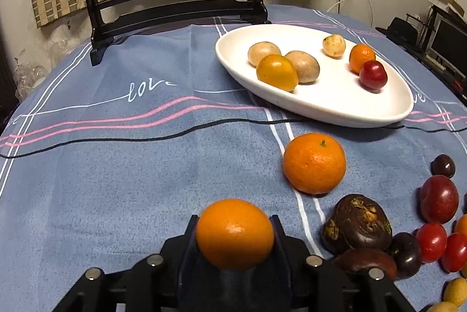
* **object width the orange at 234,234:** 38 mm
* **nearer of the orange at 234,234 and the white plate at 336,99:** The orange
